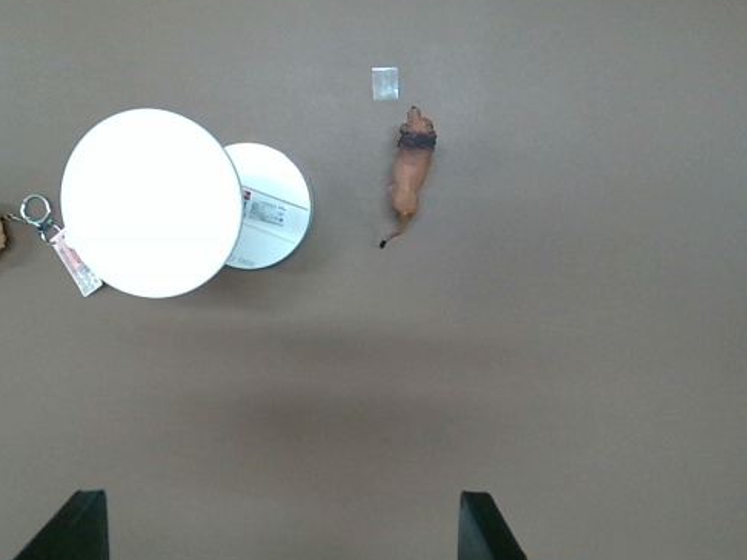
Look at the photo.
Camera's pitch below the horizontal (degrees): 82
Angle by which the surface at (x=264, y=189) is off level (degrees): 11
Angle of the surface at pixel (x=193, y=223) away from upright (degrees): 89
